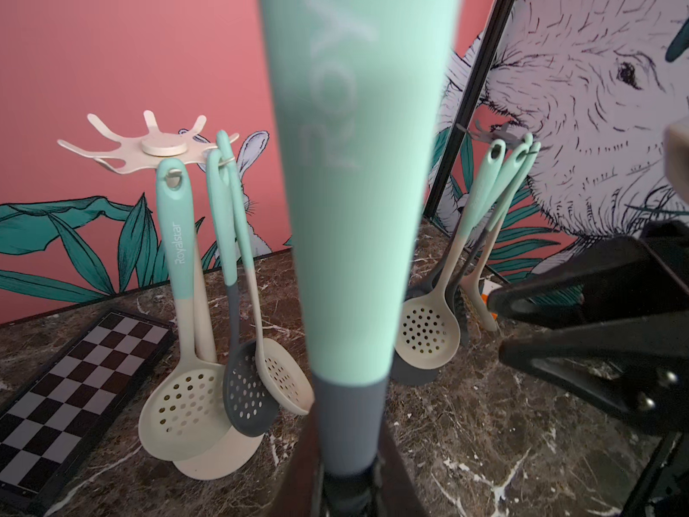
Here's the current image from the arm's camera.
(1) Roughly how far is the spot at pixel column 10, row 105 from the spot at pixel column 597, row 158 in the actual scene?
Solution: 103.7 centimetres
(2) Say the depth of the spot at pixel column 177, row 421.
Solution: 32.3 centimetres
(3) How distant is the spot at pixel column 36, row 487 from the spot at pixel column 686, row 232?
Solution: 61.7 centimetres
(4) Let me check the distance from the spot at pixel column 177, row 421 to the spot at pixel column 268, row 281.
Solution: 36.7 centimetres
